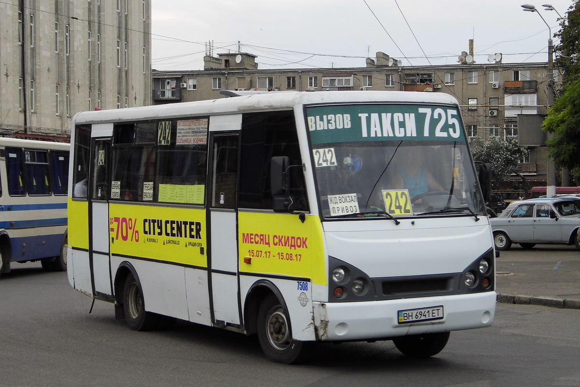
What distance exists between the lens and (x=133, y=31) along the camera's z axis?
2259 inches

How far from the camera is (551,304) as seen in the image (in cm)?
1336

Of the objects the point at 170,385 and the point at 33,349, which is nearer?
the point at 170,385

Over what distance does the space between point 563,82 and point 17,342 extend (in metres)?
31.8

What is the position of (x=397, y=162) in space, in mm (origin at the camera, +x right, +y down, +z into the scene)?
(1039, -301, 7957)

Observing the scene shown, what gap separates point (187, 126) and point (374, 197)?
2948mm

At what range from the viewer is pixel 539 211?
26.7 metres

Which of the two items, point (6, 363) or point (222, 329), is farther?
point (222, 329)

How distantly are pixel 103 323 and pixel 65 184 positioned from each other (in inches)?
331

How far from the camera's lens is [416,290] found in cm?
761

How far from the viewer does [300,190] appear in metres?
7.73

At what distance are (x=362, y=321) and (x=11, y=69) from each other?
41.5m

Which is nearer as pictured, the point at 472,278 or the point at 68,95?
the point at 472,278

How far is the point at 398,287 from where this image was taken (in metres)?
7.55

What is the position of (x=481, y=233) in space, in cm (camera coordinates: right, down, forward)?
(186, 39, 802)

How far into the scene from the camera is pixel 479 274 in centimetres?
790

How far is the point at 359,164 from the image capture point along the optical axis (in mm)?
7816

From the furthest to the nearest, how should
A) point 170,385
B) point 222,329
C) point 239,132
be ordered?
point 222,329
point 239,132
point 170,385

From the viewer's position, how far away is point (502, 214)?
2792 centimetres

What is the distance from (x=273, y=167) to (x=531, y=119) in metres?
26.2

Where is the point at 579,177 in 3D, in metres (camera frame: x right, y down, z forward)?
(10.37, -0.56, 29.52)

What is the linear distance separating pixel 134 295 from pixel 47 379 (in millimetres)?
3302

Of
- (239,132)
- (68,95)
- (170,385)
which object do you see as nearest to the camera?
(170,385)
